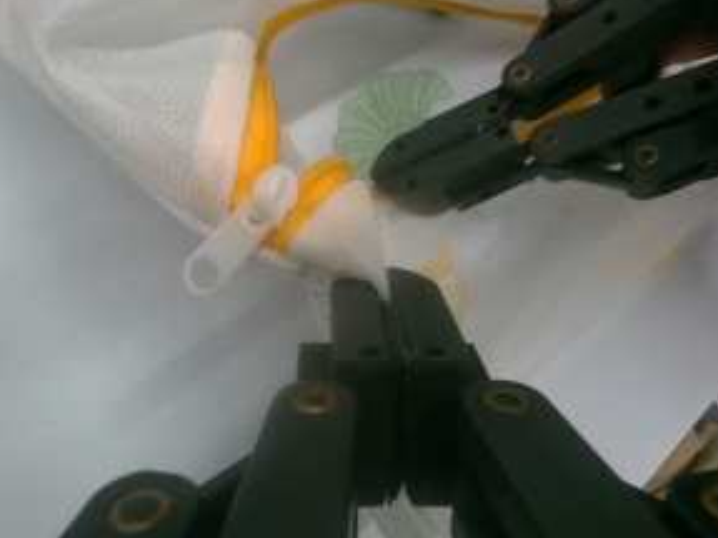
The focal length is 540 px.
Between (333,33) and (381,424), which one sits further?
(333,33)

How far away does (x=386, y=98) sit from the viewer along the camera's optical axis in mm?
188

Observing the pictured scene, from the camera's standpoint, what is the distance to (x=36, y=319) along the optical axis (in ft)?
0.43

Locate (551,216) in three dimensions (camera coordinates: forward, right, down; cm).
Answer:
(21.1, 7.3, -2.0)

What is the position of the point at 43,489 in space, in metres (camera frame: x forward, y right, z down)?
(0.124, -0.076, 0.053)

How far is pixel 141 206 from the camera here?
0.479 feet

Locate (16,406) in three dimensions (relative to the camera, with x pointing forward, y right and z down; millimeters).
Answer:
(125, -83, 33)

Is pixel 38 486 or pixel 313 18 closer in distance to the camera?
pixel 38 486

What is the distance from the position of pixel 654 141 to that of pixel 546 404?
8.5cm

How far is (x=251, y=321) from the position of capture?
0.502 feet

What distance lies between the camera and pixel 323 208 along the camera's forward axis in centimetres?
10.0

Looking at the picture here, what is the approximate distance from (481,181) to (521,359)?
2.80 inches

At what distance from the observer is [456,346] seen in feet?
0.27

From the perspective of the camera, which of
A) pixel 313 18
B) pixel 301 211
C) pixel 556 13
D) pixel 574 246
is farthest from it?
pixel 574 246

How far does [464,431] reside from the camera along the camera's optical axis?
0.232 ft

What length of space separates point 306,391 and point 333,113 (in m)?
0.12

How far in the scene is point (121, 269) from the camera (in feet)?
0.46

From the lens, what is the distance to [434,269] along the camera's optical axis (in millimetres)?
184

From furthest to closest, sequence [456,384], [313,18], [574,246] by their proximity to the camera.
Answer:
[574,246] > [313,18] > [456,384]

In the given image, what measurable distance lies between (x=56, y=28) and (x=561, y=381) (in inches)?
7.28

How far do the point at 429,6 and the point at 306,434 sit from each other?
181 mm

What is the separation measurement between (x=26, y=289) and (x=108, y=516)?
0.10 metres

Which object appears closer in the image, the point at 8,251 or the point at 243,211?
the point at 243,211
